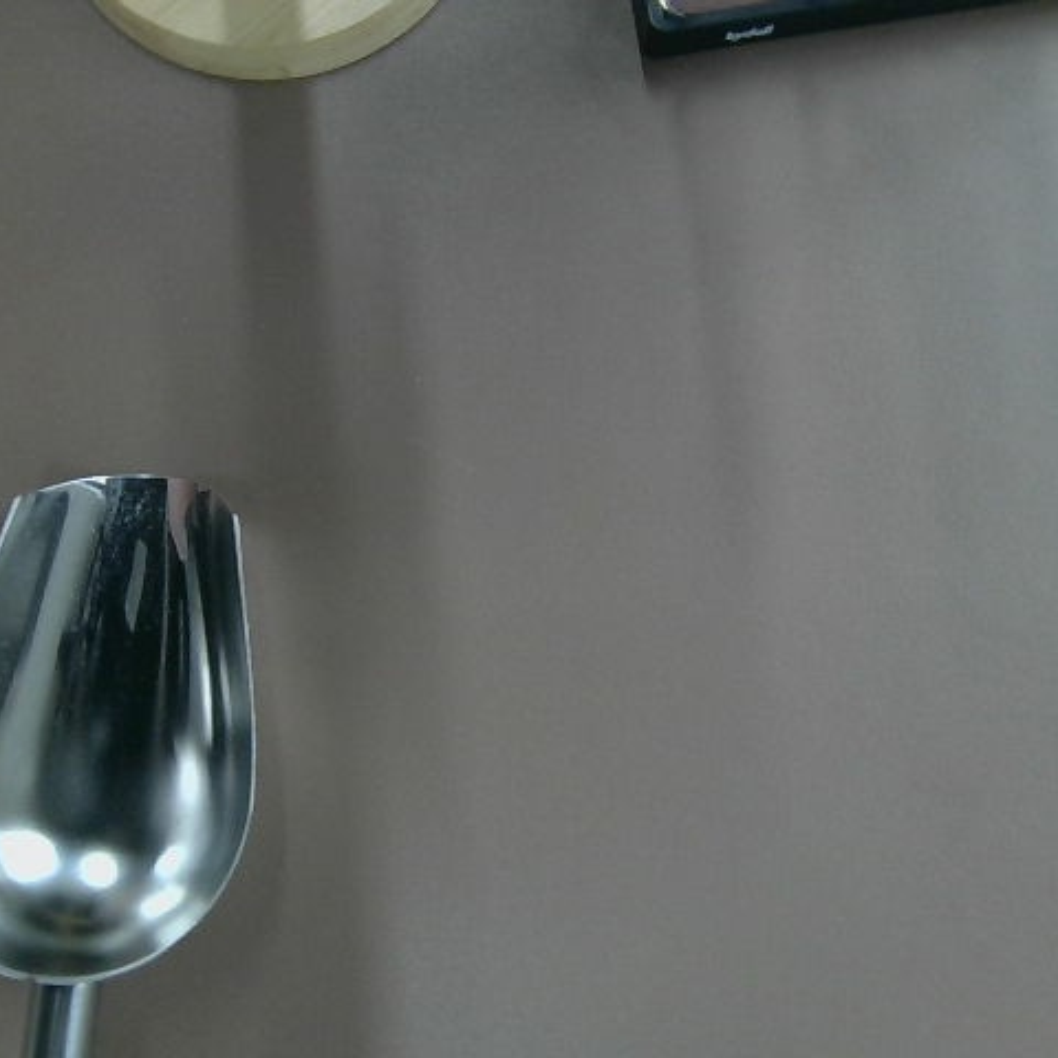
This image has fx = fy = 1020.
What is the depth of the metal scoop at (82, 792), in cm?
28.7
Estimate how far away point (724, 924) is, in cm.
31.7
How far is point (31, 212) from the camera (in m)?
0.331
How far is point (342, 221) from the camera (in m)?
0.332
